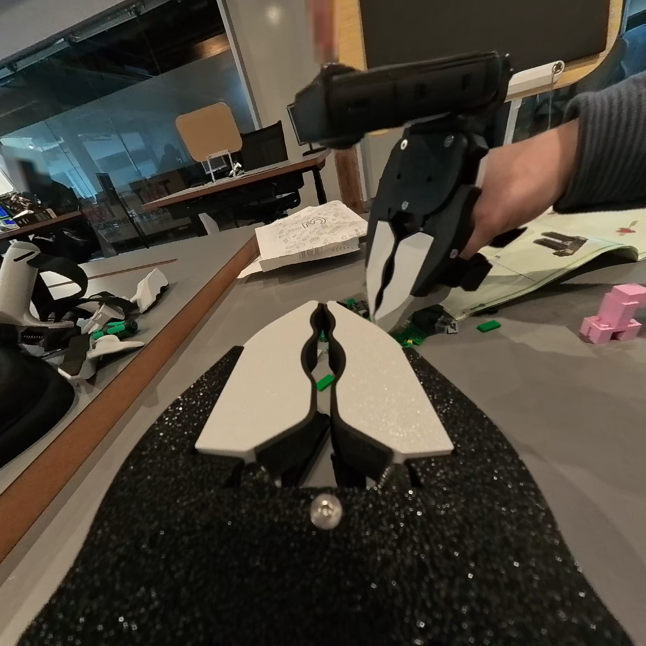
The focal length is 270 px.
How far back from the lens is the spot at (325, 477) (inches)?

6.4 in

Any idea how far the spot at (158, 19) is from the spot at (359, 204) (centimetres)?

308.6 cm

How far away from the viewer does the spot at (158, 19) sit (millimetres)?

2923 mm

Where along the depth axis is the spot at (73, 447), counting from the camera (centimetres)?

21.0 cm

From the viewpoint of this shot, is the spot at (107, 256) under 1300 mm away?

No

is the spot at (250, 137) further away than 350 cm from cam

No

